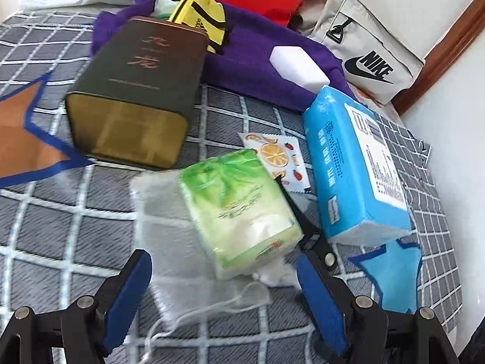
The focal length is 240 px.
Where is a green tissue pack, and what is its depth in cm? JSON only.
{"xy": [242, 216], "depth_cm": 14.1}
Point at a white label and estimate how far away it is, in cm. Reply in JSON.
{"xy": [387, 188], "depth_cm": 17.9}
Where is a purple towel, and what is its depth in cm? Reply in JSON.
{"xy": [244, 70], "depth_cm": 22.1}
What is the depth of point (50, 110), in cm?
15.4
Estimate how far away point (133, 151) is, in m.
0.154
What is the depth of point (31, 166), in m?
0.132
